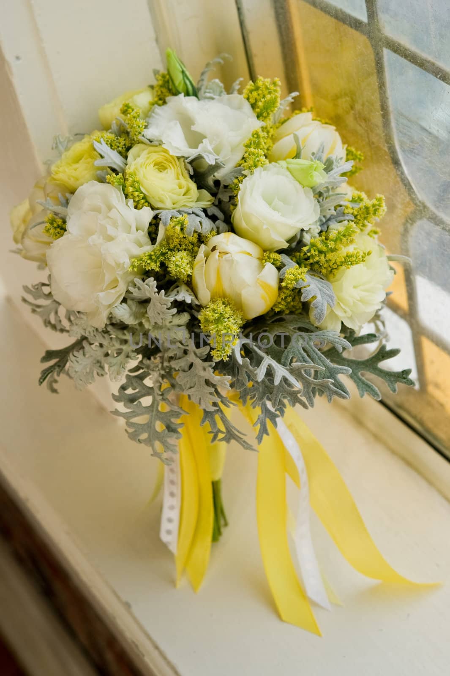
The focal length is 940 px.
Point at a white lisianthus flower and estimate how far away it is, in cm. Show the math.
Location: (98, 251)
Endpoints: (80, 310), (114, 187)
Size in the image = √((114 - 80)² + (310 - 187)²) = 128 px
True size ≈ 7.6 cm
Distance from the camera = focal length · true size / size in the image = 940 · 7.6 / 128 = 55.8 cm
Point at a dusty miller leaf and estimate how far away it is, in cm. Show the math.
Location: (150, 414)
Endpoints: (128, 372), (171, 461)
Size in the image = √((171 - 128)² + (461 - 372)²) = 99 px
True size ≈ 6.3 cm
Distance from the camera = focal length · true size / size in the image = 940 · 6.3 / 99 = 59.8 cm
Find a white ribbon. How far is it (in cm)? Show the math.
Location: (303, 524)
Endpoints: (280, 418), (318, 604)
Size in the image = √((318 - 280)² + (604 - 418)²) = 190 px
True size ≈ 13.9 cm
Distance from the camera = focal length · true size / size in the image = 940 · 13.9 / 190 = 68.8 cm
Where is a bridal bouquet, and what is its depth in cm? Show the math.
Location: (218, 301)
Endpoints: (170, 50), (311, 630)
Size in the image = √((311 - 170)² + (630 - 50)²) = 597 px
True size ≈ 37.1 cm
Distance from the camera = focal length · true size / size in the image = 940 · 37.1 / 597 = 58.4 cm
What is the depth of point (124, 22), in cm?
67.8
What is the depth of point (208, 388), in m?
0.57
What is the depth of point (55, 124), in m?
0.68
